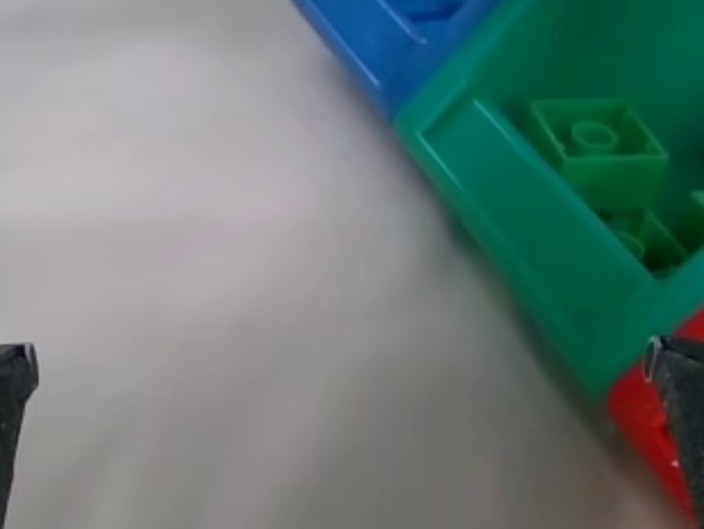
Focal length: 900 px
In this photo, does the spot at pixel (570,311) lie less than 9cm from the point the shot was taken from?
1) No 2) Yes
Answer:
1
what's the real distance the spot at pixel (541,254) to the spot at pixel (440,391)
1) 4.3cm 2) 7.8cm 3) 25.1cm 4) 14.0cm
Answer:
1
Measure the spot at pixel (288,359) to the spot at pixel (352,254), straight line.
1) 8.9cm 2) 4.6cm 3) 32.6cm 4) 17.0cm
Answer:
2
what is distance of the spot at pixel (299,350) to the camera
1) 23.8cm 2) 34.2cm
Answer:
1
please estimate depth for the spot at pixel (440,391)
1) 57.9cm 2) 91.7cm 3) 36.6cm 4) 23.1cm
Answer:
4
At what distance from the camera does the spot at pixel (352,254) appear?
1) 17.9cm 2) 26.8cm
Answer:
2
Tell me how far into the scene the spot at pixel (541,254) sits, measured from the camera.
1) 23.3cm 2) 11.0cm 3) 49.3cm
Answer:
1
